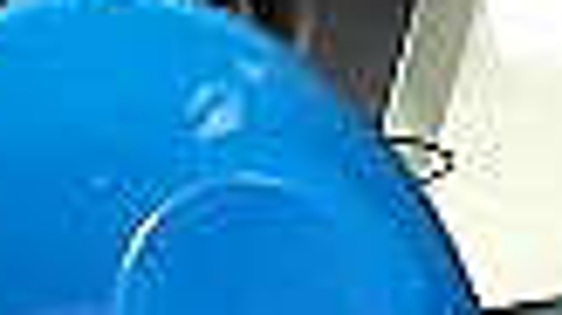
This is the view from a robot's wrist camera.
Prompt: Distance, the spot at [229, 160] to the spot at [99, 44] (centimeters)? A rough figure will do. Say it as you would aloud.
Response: Four centimetres.

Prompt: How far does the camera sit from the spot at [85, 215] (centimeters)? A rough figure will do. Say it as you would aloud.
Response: Eighteen centimetres.

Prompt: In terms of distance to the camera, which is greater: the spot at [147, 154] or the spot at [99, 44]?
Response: The spot at [147, 154].

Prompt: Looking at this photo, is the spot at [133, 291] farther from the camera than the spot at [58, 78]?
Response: Yes.

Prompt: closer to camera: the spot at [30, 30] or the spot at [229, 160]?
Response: The spot at [30, 30].

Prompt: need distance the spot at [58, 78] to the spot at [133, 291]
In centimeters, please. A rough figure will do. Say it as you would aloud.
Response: Seven centimetres.

